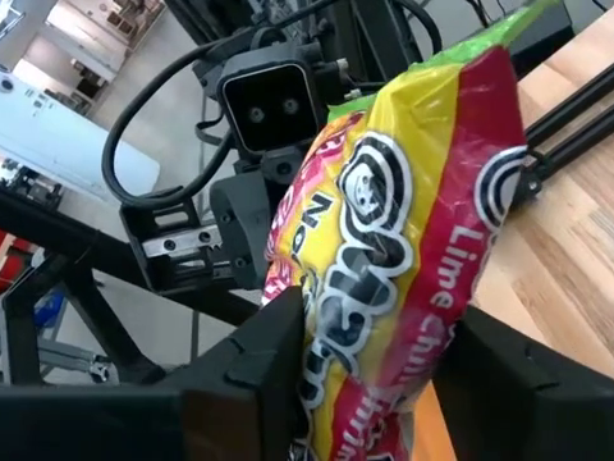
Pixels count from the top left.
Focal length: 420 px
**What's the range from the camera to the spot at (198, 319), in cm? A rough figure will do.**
267

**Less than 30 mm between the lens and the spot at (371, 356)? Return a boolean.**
False

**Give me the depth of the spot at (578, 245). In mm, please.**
454

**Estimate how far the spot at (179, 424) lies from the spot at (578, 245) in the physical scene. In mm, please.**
525

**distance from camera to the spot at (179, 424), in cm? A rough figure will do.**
4

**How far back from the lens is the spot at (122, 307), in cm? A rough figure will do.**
362

